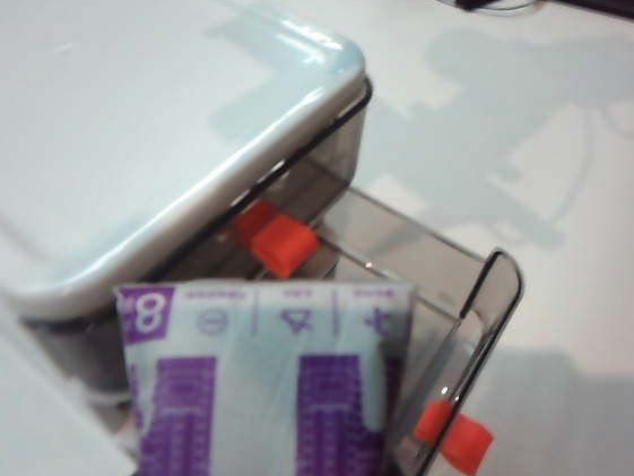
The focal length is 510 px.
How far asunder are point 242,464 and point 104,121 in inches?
4.62

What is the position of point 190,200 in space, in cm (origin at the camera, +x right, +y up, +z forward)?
(-3.4, 1.0, 13.9)

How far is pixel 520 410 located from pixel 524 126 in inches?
9.43

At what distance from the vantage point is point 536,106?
0.427 metres

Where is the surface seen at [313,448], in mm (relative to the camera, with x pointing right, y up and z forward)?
(0, -30, 73)

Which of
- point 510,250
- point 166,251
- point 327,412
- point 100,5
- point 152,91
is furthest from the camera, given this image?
point 510,250

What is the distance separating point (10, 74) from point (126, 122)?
1.79 inches

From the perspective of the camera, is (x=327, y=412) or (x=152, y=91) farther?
(x=152, y=91)

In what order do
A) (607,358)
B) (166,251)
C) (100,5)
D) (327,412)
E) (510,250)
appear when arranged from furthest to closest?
(510,250)
(607,358)
(100,5)
(166,251)
(327,412)

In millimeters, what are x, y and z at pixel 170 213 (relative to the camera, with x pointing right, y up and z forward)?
(-38, 7, 135)

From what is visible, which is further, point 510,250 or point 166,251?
point 510,250

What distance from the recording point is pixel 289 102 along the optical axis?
0.164 metres

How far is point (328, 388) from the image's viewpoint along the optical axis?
7.5cm

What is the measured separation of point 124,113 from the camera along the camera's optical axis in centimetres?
15.7

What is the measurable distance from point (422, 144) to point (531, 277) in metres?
0.133

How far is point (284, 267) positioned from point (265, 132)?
42mm

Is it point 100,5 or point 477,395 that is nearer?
point 100,5

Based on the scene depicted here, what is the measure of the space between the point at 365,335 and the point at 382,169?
1.002 feet

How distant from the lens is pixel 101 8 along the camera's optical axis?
19.3 cm

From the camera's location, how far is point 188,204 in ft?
0.454

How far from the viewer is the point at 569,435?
0.842ft

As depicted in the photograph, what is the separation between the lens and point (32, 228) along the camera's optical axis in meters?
0.128

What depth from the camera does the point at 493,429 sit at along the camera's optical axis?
25.7 centimetres
